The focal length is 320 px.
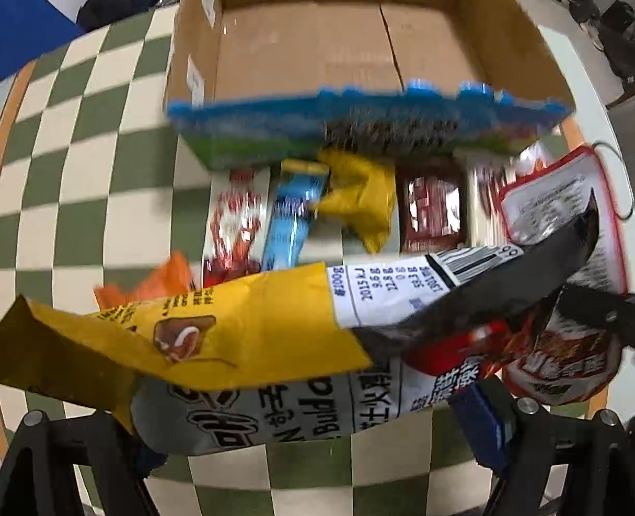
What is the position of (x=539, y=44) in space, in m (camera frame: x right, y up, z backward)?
(0.233, 0.222, -0.216)

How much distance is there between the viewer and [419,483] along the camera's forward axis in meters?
0.267

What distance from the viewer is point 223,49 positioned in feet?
0.971

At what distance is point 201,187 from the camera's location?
286 millimetres

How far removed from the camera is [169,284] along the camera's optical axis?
25.8 cm

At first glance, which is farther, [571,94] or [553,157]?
[553,157]

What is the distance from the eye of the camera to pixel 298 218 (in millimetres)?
255

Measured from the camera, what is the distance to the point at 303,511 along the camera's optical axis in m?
0.258

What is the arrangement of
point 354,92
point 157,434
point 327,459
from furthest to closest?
1. point 327,459
2. point 354,92
3. point 157,434

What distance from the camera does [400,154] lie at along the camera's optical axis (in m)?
0.275

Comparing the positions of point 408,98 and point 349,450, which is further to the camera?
point 349,450

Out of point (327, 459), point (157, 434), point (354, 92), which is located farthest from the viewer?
point (327, 459)

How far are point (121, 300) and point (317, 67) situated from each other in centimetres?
30.9

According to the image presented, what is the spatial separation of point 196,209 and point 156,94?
6.21 inches

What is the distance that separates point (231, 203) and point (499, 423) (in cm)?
26.8

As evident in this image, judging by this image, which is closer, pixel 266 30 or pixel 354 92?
pixel 354 92

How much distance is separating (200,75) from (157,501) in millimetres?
452

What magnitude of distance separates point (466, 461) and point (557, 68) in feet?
1.376

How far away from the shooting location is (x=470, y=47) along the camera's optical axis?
310 mm

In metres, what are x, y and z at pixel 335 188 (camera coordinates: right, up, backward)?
(0.015, 0.058, -0.261)

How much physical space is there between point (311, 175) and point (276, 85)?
123 mm

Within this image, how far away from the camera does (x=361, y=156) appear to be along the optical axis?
275mm

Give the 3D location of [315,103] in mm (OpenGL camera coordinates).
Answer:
(-1, 98, -186)
